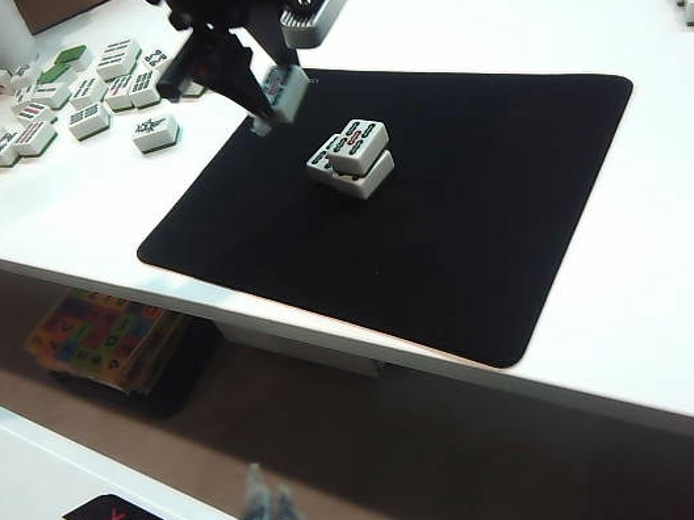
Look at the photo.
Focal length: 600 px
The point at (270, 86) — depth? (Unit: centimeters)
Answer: about 47.8 cm
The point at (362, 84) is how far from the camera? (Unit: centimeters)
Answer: about 61.7 cm
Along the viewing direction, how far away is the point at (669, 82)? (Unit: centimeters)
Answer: about 48.7 cm
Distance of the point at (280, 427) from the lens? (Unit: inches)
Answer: about 49.7 in
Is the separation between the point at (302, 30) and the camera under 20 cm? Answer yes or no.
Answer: no
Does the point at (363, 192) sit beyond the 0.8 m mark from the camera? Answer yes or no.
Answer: no
